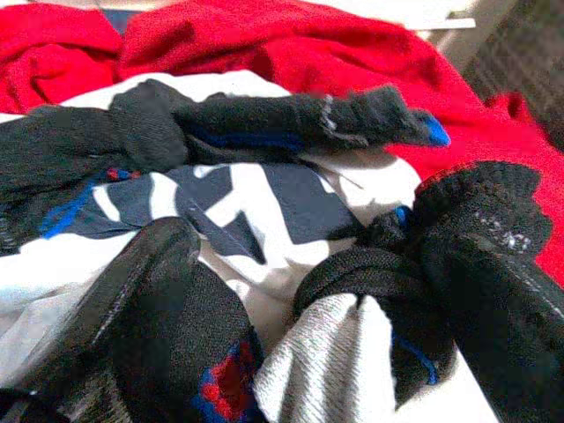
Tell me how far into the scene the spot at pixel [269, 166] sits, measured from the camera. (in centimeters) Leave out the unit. 15
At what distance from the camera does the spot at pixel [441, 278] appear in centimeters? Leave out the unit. 9
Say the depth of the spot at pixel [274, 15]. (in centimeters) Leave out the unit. 19
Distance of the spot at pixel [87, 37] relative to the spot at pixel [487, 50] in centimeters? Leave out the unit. 36
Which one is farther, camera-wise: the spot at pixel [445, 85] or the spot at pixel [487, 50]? spot at pixel [487, 50]
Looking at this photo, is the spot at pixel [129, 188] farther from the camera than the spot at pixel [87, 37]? No
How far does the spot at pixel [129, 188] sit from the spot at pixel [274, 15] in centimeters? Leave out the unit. 12
